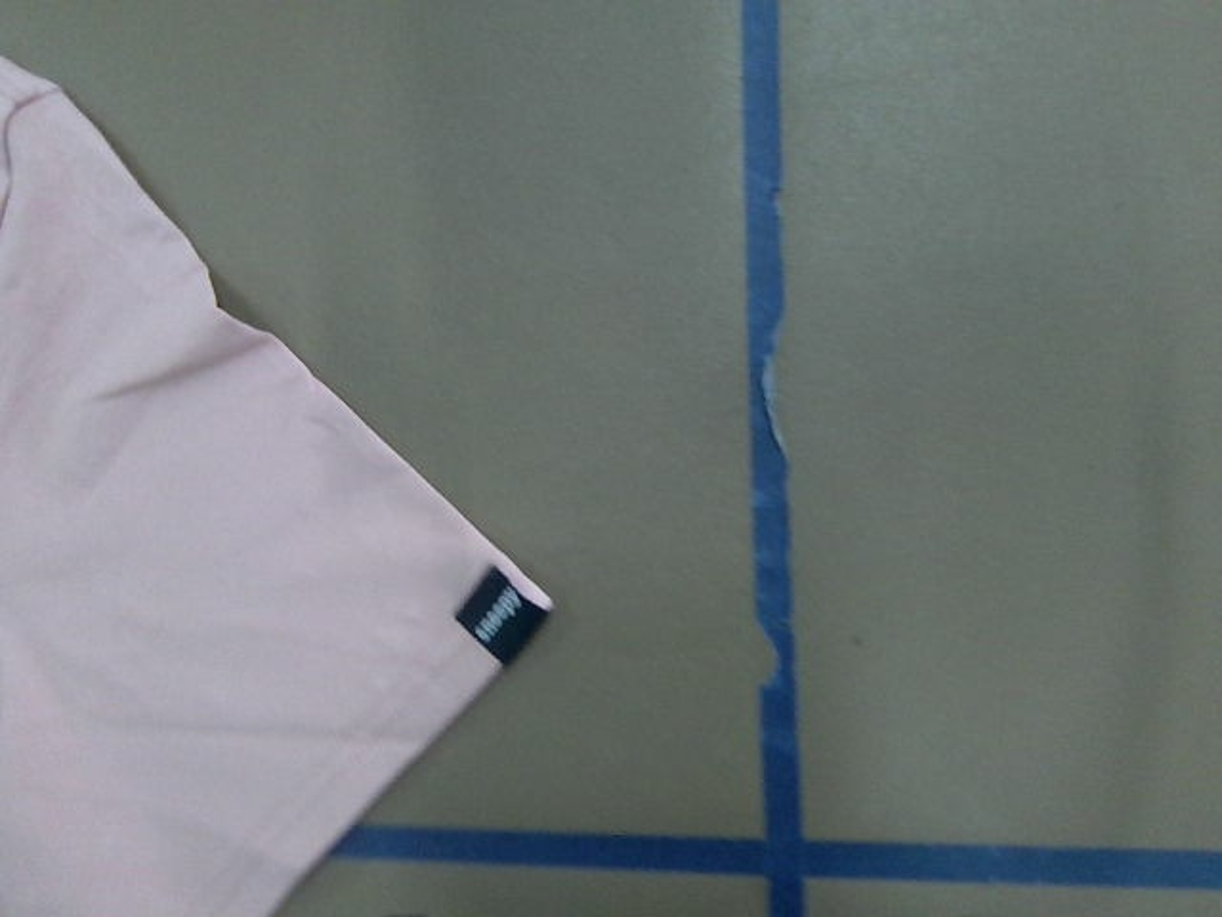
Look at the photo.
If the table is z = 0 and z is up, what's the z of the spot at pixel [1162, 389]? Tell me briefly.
Measured up from the table, the spot at pixel [1162, 389] is at 0 centimetres.
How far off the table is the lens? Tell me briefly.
The lens's height over the table is 24 centimetres.
